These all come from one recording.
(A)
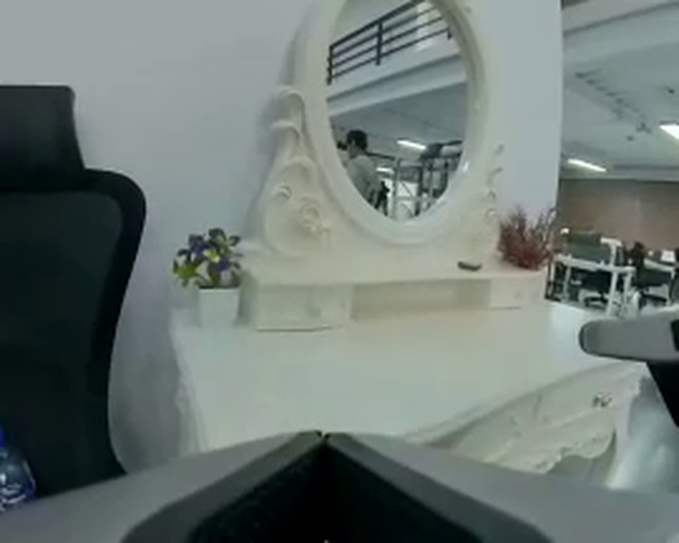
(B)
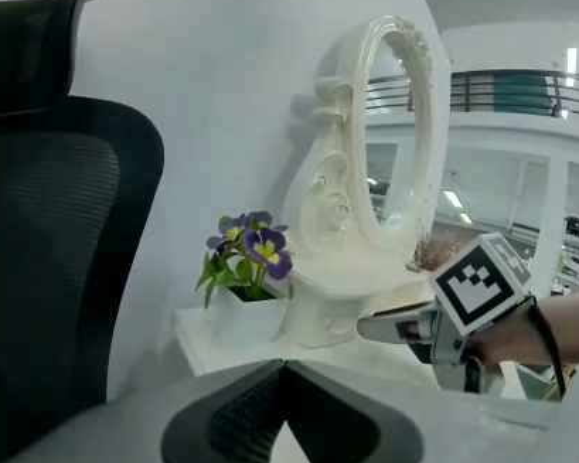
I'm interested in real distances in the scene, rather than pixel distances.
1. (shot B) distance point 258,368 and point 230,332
0.15 m
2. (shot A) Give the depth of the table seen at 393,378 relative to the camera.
0.50 m
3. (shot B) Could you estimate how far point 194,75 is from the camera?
0.27 m
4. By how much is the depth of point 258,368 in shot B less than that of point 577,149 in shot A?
4.25 m
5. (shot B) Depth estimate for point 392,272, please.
0.50 m
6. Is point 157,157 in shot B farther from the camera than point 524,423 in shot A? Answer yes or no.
No
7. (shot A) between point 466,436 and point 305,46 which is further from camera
Point 305,46
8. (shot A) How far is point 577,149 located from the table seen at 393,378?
5.16 m
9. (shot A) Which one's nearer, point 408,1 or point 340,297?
Point 340,297
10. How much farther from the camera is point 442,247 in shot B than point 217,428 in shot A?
0.43 m
